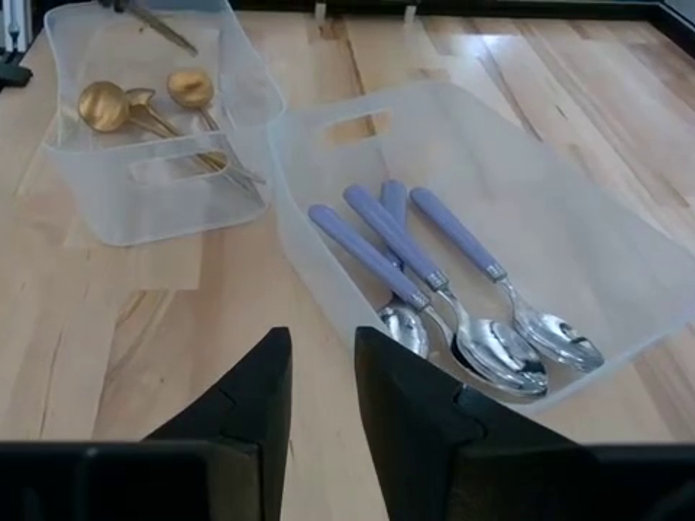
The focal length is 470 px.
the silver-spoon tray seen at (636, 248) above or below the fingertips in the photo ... above
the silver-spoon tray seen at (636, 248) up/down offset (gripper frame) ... down: 53 mm
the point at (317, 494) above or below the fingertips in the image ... below
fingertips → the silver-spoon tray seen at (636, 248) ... 338 mm
